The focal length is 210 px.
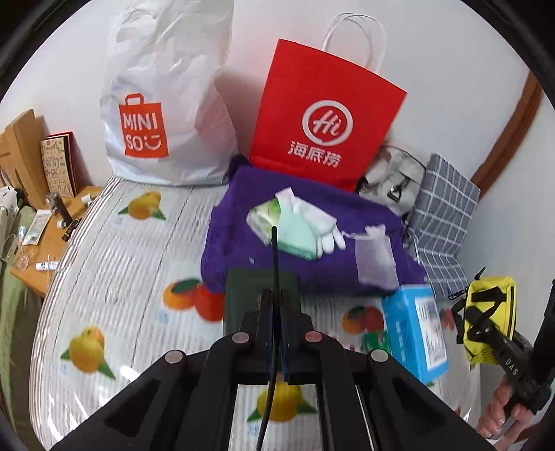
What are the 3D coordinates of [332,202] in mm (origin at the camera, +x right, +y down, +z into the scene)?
(116, -75, 408)

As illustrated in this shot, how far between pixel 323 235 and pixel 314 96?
0.224 meters

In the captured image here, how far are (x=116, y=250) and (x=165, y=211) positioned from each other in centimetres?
10.0

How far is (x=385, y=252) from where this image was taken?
35.5cm

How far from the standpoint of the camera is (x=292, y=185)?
1.261 feet

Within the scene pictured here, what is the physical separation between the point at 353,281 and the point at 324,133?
9.57 inches

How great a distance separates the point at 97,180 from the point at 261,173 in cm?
56.4

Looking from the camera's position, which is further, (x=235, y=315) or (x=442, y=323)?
(x=442, y=323)

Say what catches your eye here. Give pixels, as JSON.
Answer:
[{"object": "thin black strap", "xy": [274, 257]}]

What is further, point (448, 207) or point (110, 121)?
point (448, 207)

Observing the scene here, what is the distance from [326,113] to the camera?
0.292m

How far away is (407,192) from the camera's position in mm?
396

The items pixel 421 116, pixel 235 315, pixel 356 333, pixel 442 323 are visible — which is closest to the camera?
pixel 235 315

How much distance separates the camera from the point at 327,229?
339 mm

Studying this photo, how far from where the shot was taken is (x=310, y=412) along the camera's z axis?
195mm

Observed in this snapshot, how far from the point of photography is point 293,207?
12.91 inches

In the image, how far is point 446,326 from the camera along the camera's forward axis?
319 mm

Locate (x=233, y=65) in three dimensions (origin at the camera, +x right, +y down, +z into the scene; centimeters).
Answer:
(-7.7, -34.1, 30.4)
